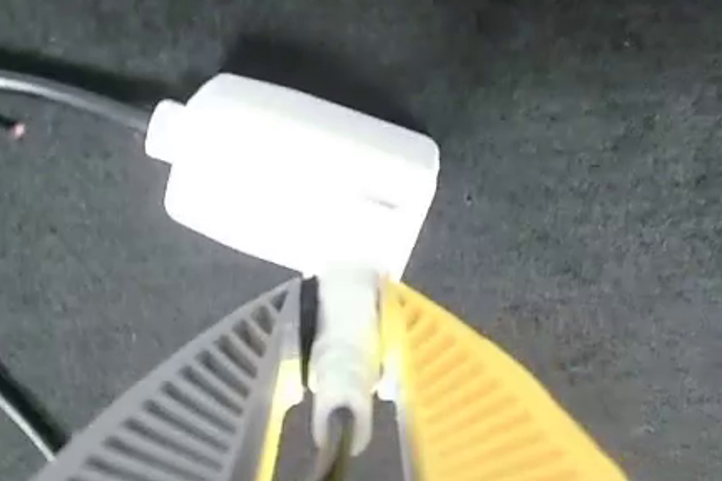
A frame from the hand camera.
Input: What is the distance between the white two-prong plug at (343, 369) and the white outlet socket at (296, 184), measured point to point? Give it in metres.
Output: Roughly 0.044 m.
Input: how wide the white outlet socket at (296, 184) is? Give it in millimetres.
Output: About 35 mm across.
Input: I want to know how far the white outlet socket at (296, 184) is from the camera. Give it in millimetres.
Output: 149 mm from the camera.
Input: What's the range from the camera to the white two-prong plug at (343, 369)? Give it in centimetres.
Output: About 11.7 cm.
